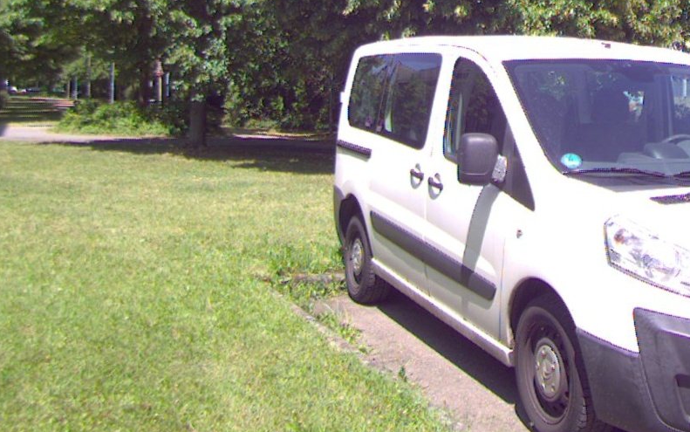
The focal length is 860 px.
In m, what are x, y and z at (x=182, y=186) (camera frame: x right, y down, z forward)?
(-2.18, -0.43, 12.55)

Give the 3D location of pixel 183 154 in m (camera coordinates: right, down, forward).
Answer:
(-3.18, -1.24, 18.31)

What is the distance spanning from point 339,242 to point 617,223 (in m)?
3.83

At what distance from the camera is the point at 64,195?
10242mm

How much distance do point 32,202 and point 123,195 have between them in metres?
1.82

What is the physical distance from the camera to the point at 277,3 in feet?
51.8

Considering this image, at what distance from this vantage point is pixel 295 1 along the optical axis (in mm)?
15486

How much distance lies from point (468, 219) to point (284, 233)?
13.6 feet

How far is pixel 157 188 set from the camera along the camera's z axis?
12191mm

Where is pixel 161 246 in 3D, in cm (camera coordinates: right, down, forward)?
(-143, 22, 739)

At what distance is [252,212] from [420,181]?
5014 millimetres

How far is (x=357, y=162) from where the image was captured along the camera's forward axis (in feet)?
20.5

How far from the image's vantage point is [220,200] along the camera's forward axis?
10840mm

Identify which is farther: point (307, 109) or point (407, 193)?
point (307, 109)

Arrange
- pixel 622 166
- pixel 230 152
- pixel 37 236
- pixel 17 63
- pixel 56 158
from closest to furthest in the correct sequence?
pixel 622 166, pixel 37 236, pixel 56 158, pixel 230 152, pixel 17 63

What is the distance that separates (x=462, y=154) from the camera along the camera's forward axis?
13.9 ft

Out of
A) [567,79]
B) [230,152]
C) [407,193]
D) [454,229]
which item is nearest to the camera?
[454,229]

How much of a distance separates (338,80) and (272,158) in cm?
1094

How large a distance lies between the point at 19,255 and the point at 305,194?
568 cm

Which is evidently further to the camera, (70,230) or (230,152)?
(230,152)

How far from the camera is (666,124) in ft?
18.2

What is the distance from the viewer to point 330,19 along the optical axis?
48.2ft

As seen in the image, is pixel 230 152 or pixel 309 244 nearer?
pixel 309 244
